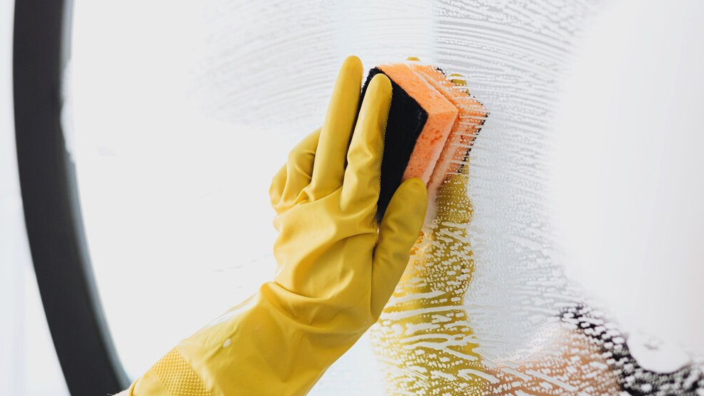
distance camera the orange sponge located at (426, 127)
No need to be exact. Don't use digits. Answer: Forty-one centimetres.
Is the yellow rubber glove located at (300, 294) less than 19 centimetres out from the lens? True or false? Answer: False.
Which of pixel (550, 48) and pixel (434, 59) is at the greater distance from the camera? Answer: Pixel (434, 59).
Guess how far pixel (338, 309) is from the lens. No need to be exact. Don't use digits. Answer: Forty-four centimetres.
distance from camera to pixel (469, 253)? No need to be exact. Don't use digits. Answer: Forty-five centimetres.
